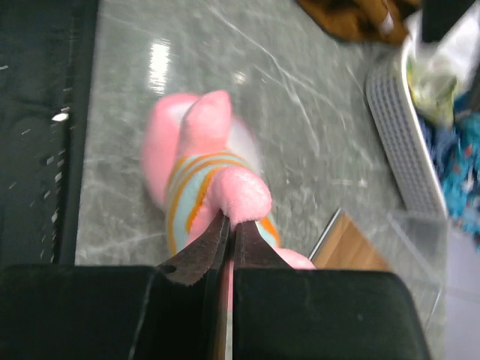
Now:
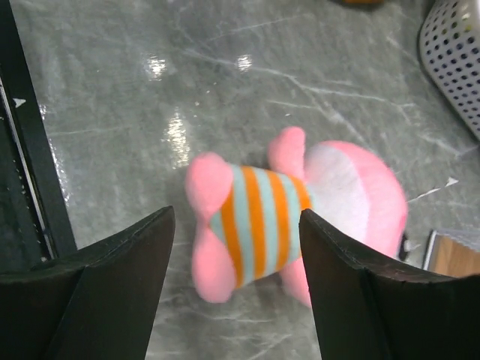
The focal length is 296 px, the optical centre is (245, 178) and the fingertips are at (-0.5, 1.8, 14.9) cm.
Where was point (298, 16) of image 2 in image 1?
[290, 22]
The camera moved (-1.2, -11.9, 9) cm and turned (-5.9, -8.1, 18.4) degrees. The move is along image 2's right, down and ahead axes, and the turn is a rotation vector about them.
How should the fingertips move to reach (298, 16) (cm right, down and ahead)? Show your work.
Match in image 1: (290, 22)
Lens distortion: small
Without the rotation = (290, 22) rotated by (5.9, 8.1, -18.4) degrees = (276, -37)
Parallax in y = -37 - 16 = -53 px
Pixels from centre = -37 - 178 = -215 px
Depth = (focal length · move down - pixels from centre · move ahead) / parallax = (296 · (-11.9) - (-215) · 9) / (-53) = (-3522.4 - (-1935)) / (-53) = -1587.4 / (-53) = 30.0 cm
Right of the camera = (x - centre x) · depth / focal length = (298 - 245) · 30.0 / 296 = 5.4 cm
Down from the camera = (y - centre y) · depth / focal length = (16 - 178) · 30.0 / 296 = -16.4 cm
From the fingertips = (right, down, depth) - fingertips = (5.4, -16.4, 30.0) - (-0.5, 1.8, 14.9) = (5.9, -18.2, 15.1) cm
Between the fingers? no
